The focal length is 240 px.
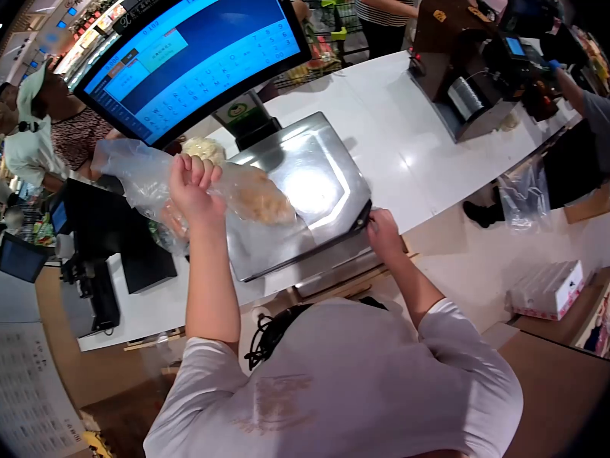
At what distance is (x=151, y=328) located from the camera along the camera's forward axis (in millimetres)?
751

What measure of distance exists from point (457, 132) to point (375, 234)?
0.472m

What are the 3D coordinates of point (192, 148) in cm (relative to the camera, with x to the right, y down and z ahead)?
(-34.2, -24.9, 63.3)

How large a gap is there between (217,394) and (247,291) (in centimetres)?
44.9

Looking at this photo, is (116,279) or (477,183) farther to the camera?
(116,279)

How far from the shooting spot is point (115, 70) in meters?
0.216

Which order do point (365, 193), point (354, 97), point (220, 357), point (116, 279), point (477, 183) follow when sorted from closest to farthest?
point (220, 357) < point (365, 193) < point (477, 183) < point (354, 97) < point (116, 279)

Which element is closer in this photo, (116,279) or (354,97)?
(354,97)

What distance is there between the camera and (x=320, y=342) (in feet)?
1.157

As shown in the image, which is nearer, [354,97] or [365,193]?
[365,193]

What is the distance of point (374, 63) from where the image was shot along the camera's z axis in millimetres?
691

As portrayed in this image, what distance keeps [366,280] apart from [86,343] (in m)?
1.483

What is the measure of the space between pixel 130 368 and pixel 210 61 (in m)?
1.364

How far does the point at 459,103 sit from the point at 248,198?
0.669 metres

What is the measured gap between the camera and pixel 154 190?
0.289 m

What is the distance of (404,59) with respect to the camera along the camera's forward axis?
67.6 centimetres

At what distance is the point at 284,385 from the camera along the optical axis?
23.7cm

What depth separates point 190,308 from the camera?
33.7 centimetres

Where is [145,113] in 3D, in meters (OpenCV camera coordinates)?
(-0.289, -0.212, 0.317)

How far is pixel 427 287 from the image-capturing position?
437 mm

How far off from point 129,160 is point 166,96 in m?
0.152

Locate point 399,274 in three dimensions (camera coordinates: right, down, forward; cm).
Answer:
(20.5, 9.8, 47.0)

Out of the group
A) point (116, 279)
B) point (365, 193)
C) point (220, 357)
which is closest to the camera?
point (220, 357)
